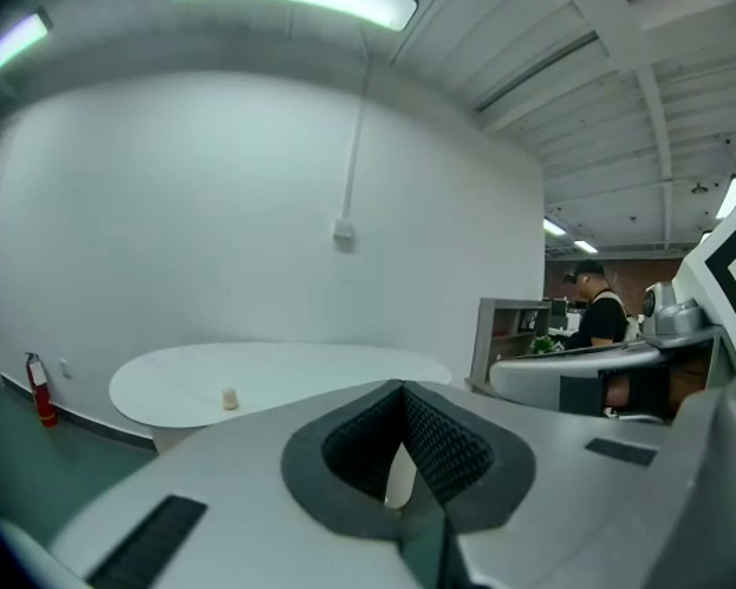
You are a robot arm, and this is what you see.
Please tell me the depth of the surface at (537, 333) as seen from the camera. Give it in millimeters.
Roughly 1571 millimeters.
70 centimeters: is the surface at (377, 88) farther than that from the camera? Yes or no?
yes
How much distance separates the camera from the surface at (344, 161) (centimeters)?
102.4 centimeters, roughly.
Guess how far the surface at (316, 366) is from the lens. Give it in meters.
Roughly 0.807 meters.
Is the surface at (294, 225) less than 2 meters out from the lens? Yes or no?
yes
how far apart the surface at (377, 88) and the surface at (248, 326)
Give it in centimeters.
approx 162.1 centimeters
